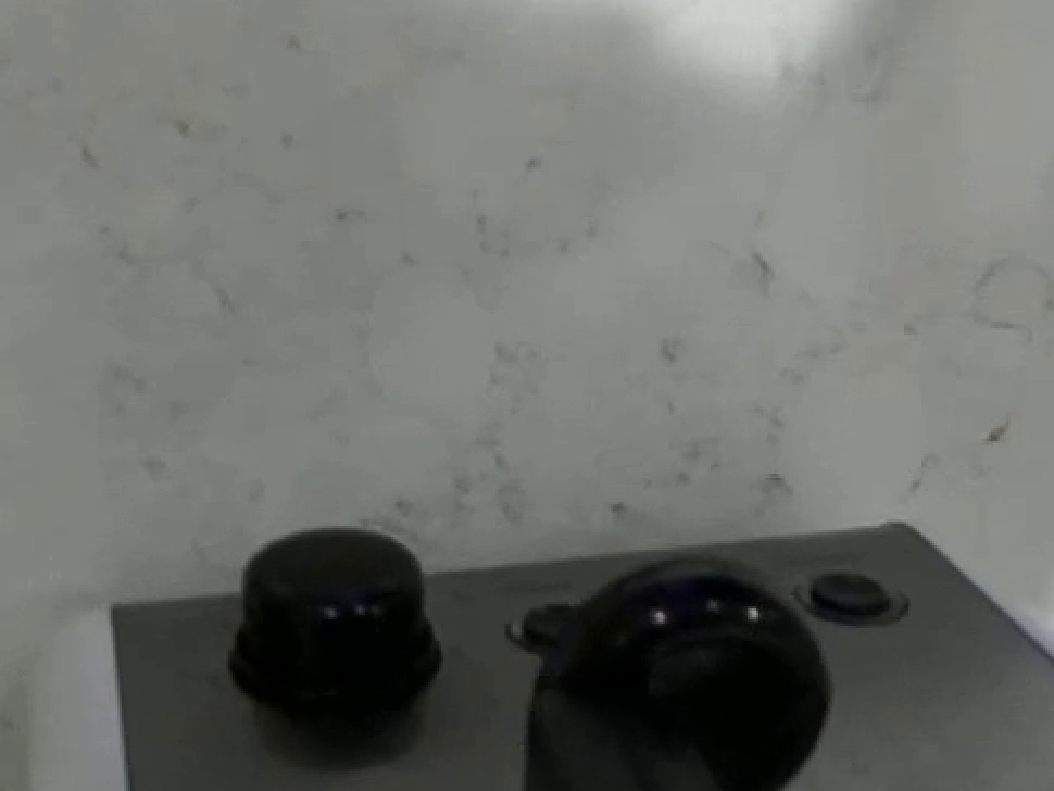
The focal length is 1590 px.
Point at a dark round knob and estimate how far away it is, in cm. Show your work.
Position in the image: (340, 648)
Edges: (242, 624), (429, 624)
Size in the image = 429 - 242 = 187 px
Actual size ≈ 2.5 cm
Distance from the camera = focal length * actual size / size in the image = 1590 * 2.5 / 187 = 21.3 cm
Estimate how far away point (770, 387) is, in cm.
27.1
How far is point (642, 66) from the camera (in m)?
0.240
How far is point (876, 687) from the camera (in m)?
0.215
